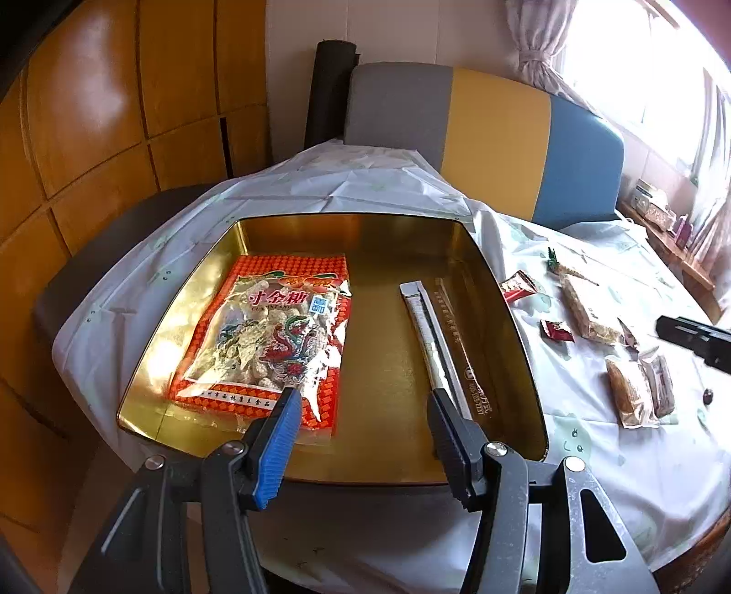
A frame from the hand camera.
The distance between the lens and pixel column 601, row 365 is 22.3cm.
In this image, the depth of pixel column 378, row 290 is roughly 28.4cm.
The distance between the lens and pixel column 145, row 353 is 16.0cm.
The additional distance from the camera to pixel column 548, row 123, beyond pixel column 525, row 405, is 48.3cm.
As far as I can tell, pixel column 147, row 216 is 48.2cm from the camera.
A straight line from pixel column 601, row 365 to pixel column 399, row 115 would be 96.4cm long.
The distance separating pixel column 548, row 123 and pixel column 147, row 216 is roughly 124.9cm.
The depth of pixel column 399, row 115 is 79.1cm.
